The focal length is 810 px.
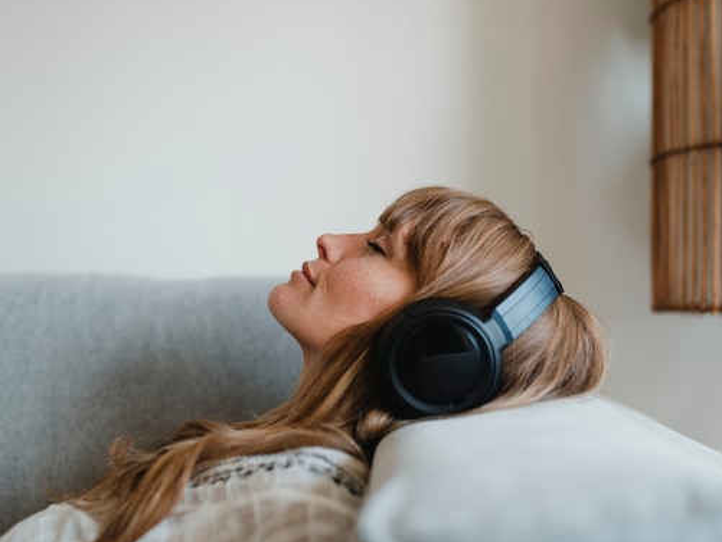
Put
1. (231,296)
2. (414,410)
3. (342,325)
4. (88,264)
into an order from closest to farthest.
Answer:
(414,410) < (342,325) < (231,296) < (88,264)

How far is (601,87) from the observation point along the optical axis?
154 cm

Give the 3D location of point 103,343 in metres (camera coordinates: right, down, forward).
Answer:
(-0.36, 0.10, 1.13)

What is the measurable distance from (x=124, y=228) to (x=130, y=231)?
0.04 feet

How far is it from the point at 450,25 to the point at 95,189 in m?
0.72

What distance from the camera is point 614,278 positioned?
5.09 feet

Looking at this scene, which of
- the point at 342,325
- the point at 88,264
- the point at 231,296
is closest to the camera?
the point at 342,325

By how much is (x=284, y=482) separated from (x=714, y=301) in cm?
89

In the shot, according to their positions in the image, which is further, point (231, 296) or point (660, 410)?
point (660, 410)

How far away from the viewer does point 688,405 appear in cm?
157

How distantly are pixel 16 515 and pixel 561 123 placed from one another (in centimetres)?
114

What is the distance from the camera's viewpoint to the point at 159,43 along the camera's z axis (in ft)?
4.80

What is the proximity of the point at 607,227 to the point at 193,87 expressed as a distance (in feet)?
2.69

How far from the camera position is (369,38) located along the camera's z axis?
1498 mm

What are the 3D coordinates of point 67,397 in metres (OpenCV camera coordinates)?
(-0.40, 0.17, 1.09)

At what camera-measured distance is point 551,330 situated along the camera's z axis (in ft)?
2.71

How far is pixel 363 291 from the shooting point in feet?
2.94

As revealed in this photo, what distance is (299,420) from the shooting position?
0.84m

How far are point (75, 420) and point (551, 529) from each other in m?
0.77

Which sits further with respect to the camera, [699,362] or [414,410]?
[699,362]

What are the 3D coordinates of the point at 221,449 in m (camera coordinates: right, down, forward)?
(-0.13, 0.16, 0.74)

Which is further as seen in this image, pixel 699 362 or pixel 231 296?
pixel 699 362

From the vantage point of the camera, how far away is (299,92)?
1.49 m
